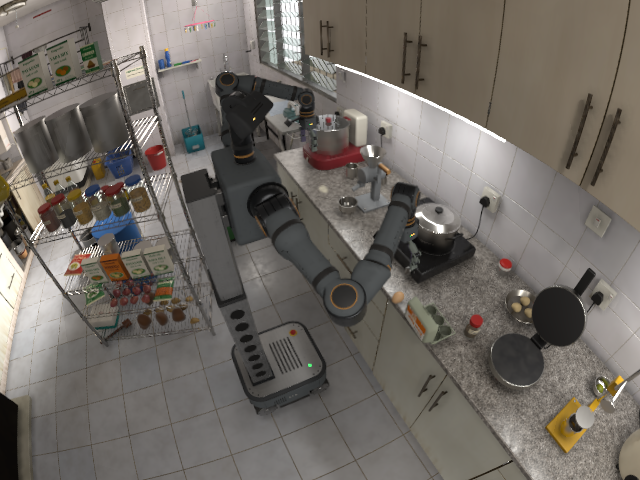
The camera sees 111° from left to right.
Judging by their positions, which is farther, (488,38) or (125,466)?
(125,466)

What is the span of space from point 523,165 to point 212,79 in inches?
167.29

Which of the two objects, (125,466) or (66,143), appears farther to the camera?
(125,466)

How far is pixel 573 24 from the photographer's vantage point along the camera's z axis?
1.615ft

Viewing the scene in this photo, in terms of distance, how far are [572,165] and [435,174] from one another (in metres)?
1.011

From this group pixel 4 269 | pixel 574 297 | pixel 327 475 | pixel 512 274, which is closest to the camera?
pixel 574 297

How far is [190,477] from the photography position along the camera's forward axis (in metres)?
1.380

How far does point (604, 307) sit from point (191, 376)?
2.190 meters

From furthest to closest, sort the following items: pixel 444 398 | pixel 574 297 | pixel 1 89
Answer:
pixel 1 89 > pixel 444 398 > pixel 574 297

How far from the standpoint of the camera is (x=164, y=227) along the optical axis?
1471 millimetres

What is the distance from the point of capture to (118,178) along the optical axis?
3865mm

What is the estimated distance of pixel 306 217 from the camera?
6.609ft

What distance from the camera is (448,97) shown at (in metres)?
0.986

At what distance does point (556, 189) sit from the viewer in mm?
1007

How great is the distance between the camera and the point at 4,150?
256.4 cm

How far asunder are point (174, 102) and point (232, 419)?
4.174 m

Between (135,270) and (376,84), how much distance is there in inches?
69.98

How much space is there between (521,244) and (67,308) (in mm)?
3260

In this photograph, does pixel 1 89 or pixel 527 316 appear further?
pixel 1 89

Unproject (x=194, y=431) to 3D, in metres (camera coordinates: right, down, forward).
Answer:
(-0.723, 1.103, 1.592)

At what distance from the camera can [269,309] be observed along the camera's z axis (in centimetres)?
226.8

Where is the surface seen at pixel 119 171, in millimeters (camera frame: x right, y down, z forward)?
(-2679, -915, 3802)

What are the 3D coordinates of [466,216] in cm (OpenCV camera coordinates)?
(72.9, -11.7, 153.5)
